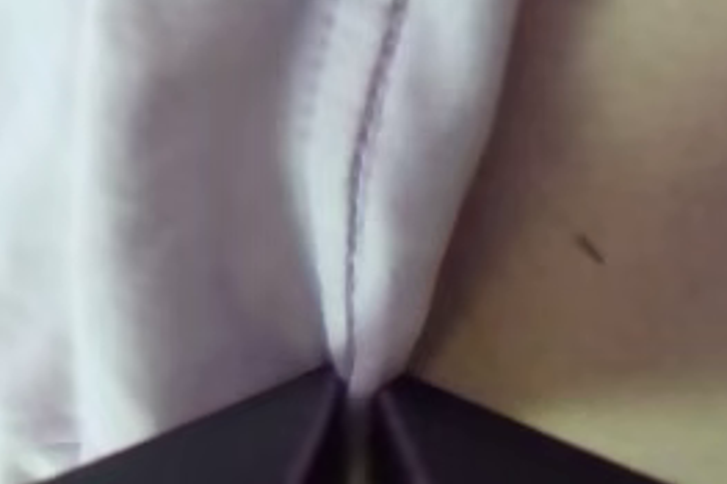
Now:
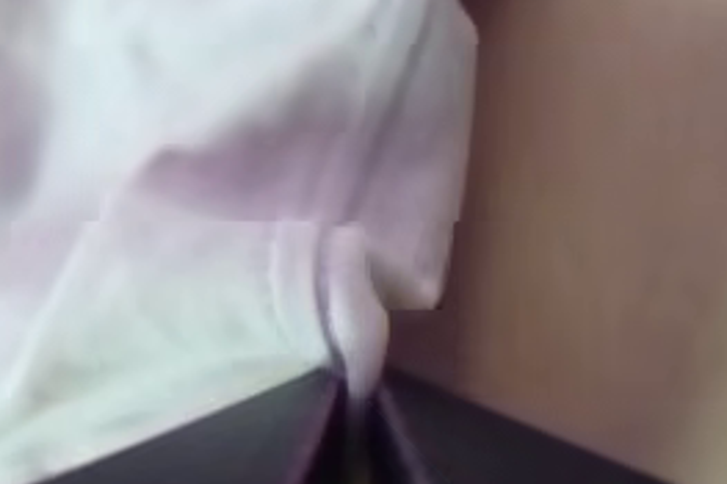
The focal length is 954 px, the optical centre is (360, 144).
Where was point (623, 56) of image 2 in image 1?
out of view
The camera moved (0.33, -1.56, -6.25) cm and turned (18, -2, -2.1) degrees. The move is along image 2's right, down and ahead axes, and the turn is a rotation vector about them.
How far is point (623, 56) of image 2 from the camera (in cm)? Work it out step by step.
Same point in image 1: out of view, so can't triangulate
Depth by eye ≈ 14.7 cm
